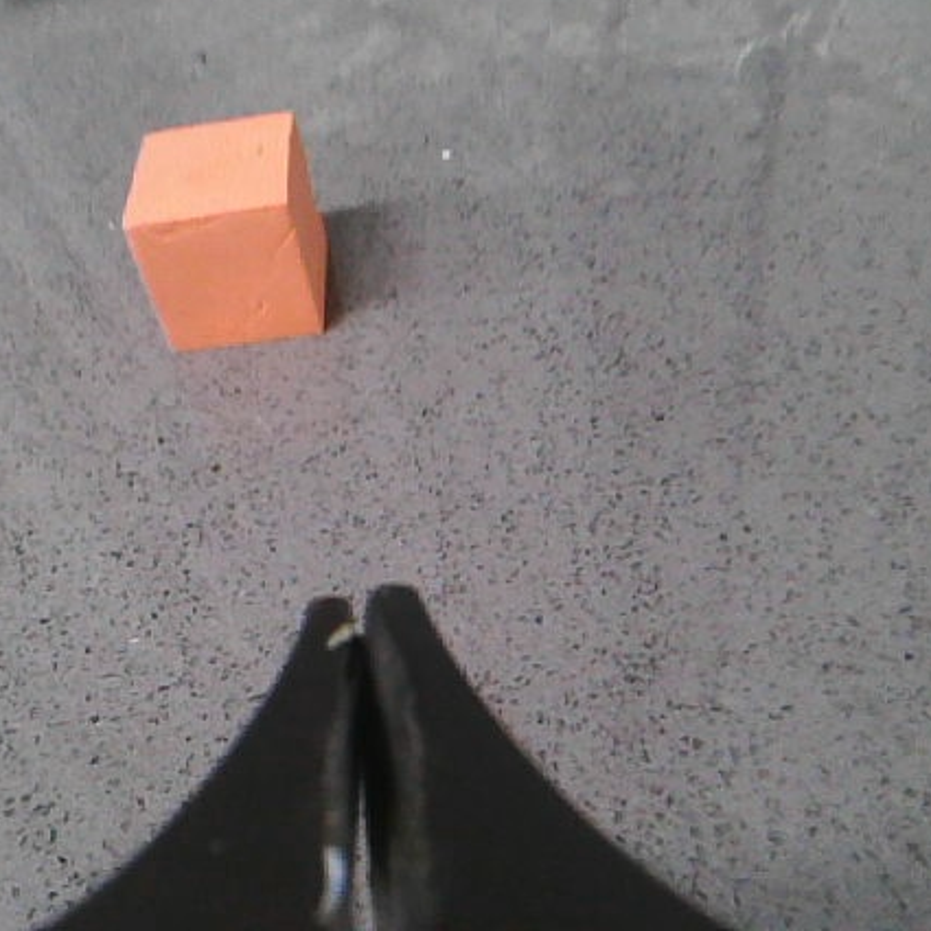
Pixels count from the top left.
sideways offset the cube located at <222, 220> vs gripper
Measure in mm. 47 mm to the left
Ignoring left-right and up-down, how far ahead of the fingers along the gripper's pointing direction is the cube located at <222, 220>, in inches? about 10 in
